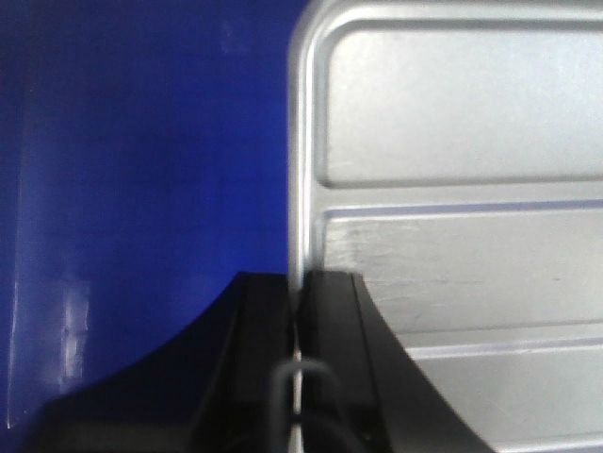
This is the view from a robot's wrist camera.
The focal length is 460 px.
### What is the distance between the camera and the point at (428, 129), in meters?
About 0.122 meters.

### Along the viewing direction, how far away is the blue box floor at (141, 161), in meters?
About 0.287 meters.

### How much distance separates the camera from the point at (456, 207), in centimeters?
About 12.9 centimeters.

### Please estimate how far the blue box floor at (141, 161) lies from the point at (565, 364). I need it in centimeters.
About 23.9 centimeters.

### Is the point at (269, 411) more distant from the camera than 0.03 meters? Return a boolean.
True

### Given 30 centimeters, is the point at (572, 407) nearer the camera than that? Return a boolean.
True

